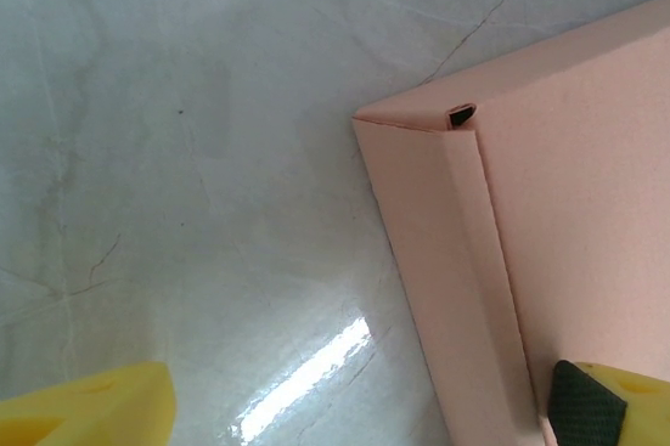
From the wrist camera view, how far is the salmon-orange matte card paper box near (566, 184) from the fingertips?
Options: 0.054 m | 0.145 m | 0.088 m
0.054 m
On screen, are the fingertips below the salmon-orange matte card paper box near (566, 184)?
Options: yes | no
yes
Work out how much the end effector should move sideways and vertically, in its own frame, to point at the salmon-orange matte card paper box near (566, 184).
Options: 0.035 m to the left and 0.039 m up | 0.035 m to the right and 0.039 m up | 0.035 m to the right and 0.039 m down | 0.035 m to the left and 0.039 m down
0.035 m to the right and 0.039 m up
